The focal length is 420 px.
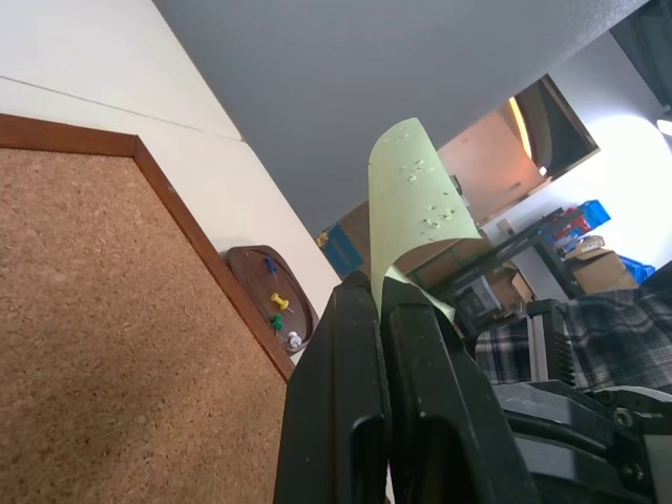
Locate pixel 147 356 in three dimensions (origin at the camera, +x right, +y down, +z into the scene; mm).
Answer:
(-81, 42, 175)

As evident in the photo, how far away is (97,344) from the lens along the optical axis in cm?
15.7

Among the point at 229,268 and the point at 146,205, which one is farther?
the point at 229,268

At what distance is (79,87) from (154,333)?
184 mm

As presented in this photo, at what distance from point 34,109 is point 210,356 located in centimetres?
16.1

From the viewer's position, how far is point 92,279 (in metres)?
0.173

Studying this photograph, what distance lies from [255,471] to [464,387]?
0.530ft

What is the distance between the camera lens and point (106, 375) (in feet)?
0.503

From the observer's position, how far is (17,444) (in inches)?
4.60

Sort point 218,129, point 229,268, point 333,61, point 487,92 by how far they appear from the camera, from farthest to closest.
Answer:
1. point 487,92
2. point 333,61
3. point 218,129
4. point 229,268

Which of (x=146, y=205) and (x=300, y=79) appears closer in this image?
(x=146, y=205)

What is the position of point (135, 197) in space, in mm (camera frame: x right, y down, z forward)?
(-114, -34, 232)

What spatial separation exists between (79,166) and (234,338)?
0.122 meters

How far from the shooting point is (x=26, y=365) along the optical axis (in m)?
0.131

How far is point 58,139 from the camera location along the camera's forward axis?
20.0 cm

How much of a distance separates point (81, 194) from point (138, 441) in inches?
4.72

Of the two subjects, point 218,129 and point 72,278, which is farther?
point 218,129

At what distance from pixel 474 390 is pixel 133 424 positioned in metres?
0.138

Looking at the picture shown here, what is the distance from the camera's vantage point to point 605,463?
103 mm

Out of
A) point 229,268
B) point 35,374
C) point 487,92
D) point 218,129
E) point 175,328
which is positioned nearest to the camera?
point 35,374

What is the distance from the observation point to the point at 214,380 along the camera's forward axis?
20.1 cm

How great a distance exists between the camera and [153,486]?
0.472 ft

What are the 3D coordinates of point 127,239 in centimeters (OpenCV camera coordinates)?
(-10.6, -0.9, 20.6)
